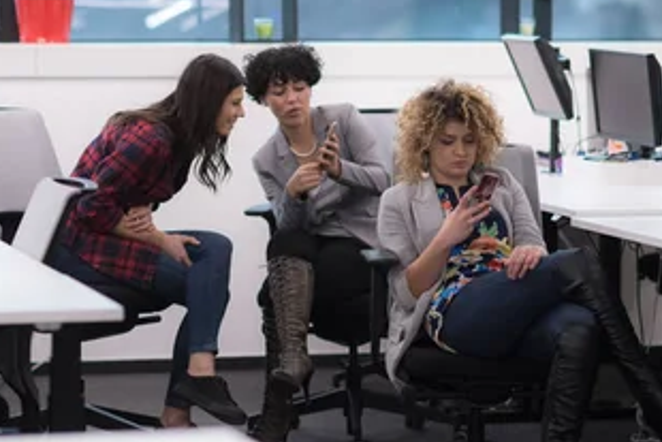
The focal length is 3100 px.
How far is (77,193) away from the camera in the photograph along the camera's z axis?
6.42 m

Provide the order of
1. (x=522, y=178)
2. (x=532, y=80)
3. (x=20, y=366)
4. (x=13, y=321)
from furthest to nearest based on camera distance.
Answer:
(x=532, y=80) > (x=522, y=178) > (x=20, y=366) > (x=13, y=321)

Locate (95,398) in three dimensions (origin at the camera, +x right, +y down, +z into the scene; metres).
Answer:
(-0.81, 0.61, 10.67)

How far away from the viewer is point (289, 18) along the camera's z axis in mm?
11710

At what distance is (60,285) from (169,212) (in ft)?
17.5

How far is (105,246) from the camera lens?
28.3 ft

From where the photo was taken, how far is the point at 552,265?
7.58 metres

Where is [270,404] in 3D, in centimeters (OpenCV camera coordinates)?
(-17, 52, 880)

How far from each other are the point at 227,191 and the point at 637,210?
3.07 m

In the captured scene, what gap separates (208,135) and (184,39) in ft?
10.9

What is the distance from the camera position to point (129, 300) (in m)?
8.60

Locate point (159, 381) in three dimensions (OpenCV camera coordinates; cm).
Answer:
(-62, 58, 1125)

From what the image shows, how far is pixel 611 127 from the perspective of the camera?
10.5 meters

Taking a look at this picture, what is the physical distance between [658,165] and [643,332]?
160 cm

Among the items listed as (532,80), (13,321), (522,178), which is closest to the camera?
(13,321)

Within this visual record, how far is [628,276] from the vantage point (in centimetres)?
1121

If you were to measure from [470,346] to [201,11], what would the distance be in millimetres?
4798

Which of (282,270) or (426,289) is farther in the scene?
(282,270)

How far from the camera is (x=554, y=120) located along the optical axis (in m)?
10.9

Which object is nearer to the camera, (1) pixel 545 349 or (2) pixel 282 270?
(1) pixel 545 349

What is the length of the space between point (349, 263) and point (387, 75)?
2.61m

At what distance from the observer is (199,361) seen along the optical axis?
848 centimetres

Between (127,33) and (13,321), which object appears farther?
(127,33)
